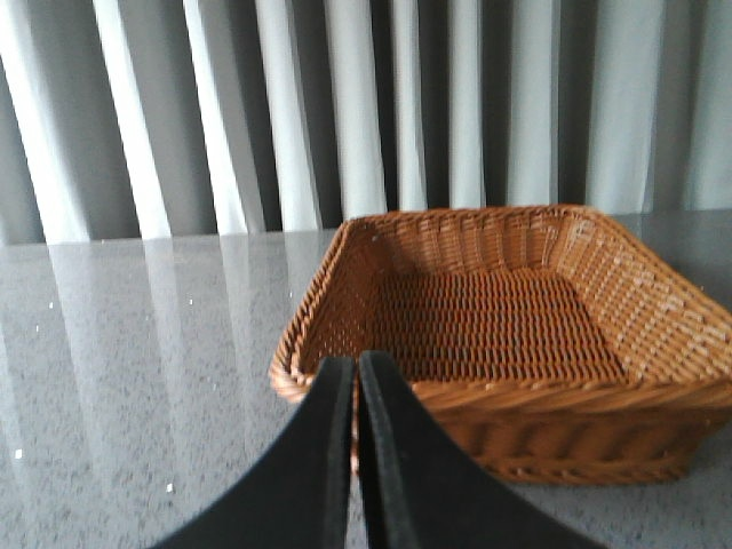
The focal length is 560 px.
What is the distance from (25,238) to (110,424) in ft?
1.98

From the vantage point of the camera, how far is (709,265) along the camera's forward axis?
1.855 ft

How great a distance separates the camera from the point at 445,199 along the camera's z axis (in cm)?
80.2

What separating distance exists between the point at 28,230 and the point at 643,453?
34.14 inches

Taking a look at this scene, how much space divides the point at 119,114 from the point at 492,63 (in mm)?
506

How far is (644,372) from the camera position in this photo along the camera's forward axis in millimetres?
344

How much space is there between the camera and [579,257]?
1.668 ft

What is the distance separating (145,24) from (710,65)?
0.73 meters

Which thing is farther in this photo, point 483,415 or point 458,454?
point 483,415

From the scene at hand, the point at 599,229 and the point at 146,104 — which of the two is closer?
the point at 599,229

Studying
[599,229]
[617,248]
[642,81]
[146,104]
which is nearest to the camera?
[617,248]

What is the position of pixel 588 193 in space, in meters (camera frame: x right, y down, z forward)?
(0.307, -0.077, 0.781)

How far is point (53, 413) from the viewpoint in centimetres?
38.8

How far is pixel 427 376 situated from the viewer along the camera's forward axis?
373 mm

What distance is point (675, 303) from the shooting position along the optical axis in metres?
0.34

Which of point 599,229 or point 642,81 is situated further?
point 642,81

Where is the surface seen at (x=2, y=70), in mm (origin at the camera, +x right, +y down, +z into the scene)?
(-497, -244, 770)

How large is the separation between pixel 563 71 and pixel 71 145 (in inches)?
26.64

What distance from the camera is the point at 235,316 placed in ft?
1.72

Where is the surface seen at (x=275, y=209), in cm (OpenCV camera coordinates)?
(-13.6, -5.8, 83.3)

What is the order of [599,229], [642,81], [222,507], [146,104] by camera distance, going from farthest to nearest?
[146,104] → [642,81] → [599,229] → [222,507]

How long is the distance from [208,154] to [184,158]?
46 millimetres

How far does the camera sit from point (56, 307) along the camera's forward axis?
584 mm
